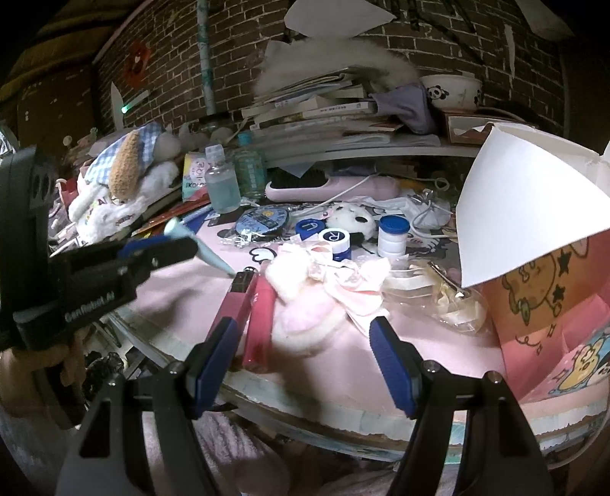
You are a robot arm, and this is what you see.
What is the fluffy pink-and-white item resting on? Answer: the pink tabletop
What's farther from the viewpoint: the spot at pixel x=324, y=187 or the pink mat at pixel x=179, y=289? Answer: The spot at pixel x=324, y=187
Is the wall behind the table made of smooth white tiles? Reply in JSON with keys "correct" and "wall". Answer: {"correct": false, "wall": "brick"}
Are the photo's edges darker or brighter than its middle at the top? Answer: darker, especially the corners
